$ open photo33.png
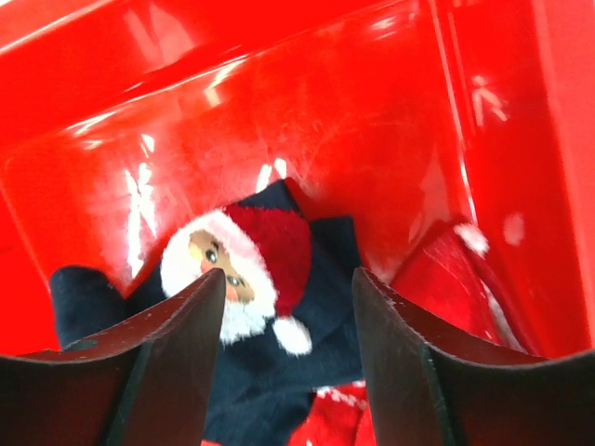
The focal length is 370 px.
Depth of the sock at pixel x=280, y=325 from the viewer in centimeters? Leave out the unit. 16.5
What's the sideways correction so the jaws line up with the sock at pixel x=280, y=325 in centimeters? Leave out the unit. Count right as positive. -0.4
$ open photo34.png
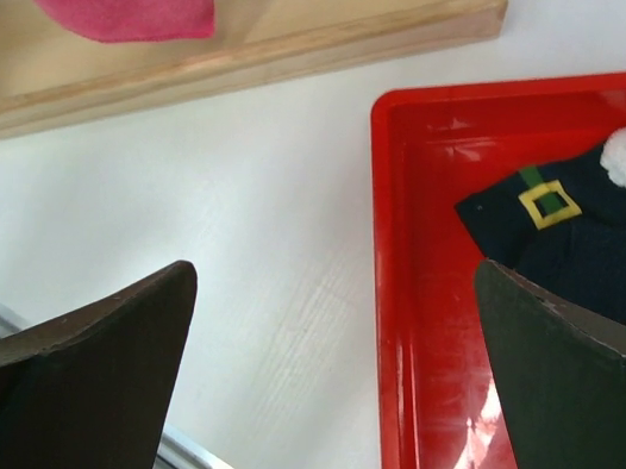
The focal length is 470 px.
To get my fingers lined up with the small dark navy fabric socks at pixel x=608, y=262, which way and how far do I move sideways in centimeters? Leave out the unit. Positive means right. 20.0
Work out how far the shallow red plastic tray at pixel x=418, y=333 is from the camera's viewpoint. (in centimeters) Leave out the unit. 38.8
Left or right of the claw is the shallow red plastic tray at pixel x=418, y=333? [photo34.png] right
